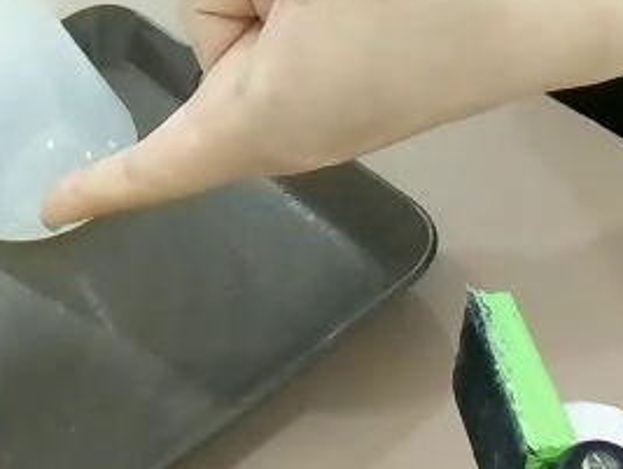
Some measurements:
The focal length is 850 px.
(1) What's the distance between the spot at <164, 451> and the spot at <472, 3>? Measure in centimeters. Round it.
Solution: Approximately 21 cm
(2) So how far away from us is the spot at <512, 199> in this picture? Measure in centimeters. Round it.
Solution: Approximately 39 cm
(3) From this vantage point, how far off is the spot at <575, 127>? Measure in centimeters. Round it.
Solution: Approximately 42 cm
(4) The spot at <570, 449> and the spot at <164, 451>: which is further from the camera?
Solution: The spot at <164, 451>
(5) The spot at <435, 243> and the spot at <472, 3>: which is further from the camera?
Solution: The spot at <435, 243>
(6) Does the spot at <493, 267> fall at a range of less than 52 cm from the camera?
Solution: Yes
